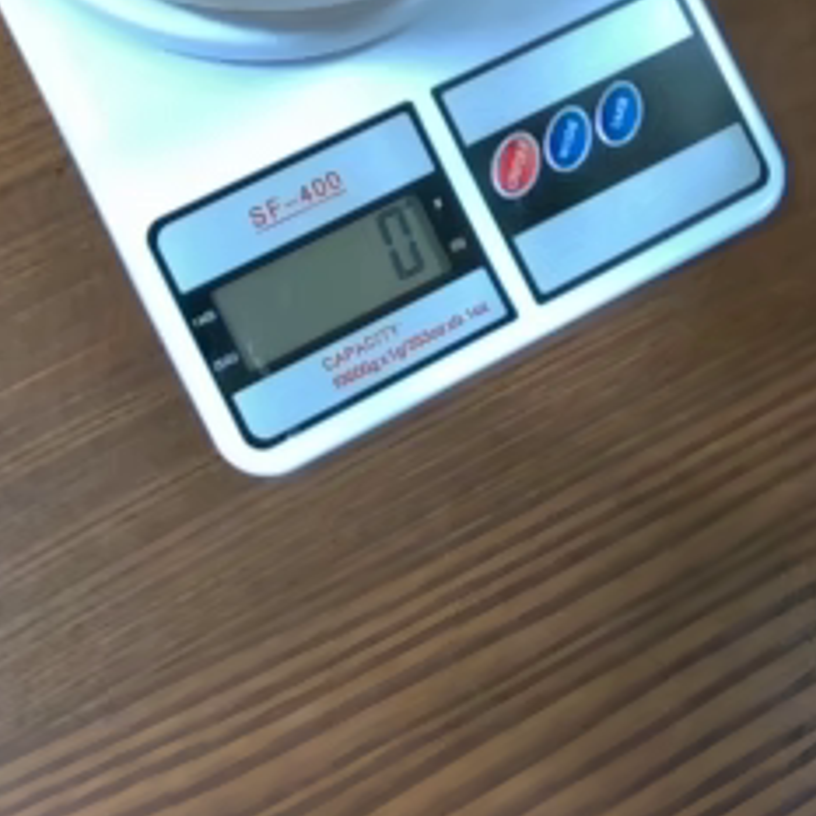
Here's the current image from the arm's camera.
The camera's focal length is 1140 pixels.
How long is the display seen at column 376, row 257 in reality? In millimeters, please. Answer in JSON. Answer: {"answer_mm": 51}
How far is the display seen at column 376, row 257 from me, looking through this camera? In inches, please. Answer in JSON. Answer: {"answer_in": 10.1}
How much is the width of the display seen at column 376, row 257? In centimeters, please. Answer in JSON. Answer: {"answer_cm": 1.9}
